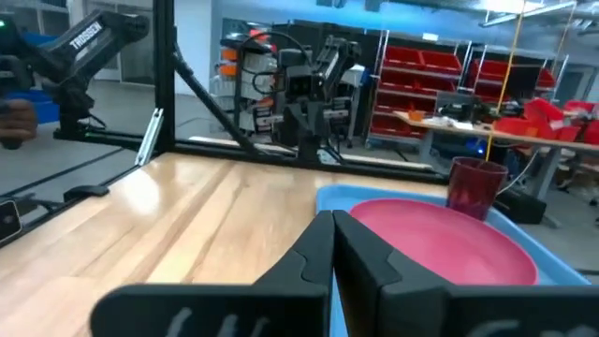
The point at (367,39) — depth? Answer: about 13.6 feet
i need the depth for the point at (427,213) Answer: about 1.7 feet
From the camera, how far is the point at (423,32)? Answer: about 14.1 feet
Is the separation between the point at (408,254) and the camera under 0.7 feet? Reply YES or NO. Answer: NO
